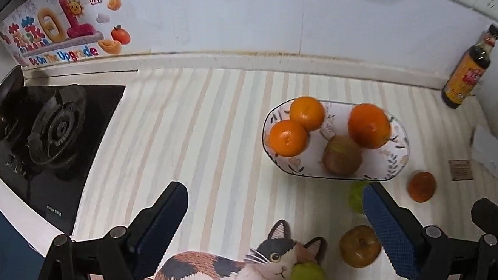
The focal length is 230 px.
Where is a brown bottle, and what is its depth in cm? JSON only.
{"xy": [455, 87], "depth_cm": 41.3}
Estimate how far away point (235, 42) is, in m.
0.47
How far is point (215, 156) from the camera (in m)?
0.40
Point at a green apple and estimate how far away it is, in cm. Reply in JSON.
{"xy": [309, 277], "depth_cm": 24.8}
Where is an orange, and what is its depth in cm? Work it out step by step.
Location: (369, 128)
Edge pixels: (369, 103), (369, 148)
Size in the image = 148 - 103 = 45 px
Actual size ≈ 7.4 cm
Distance = focal length * actual size / size in the image = 230 * 7.4 / 45 = 37.8 cm
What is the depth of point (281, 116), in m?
0.42
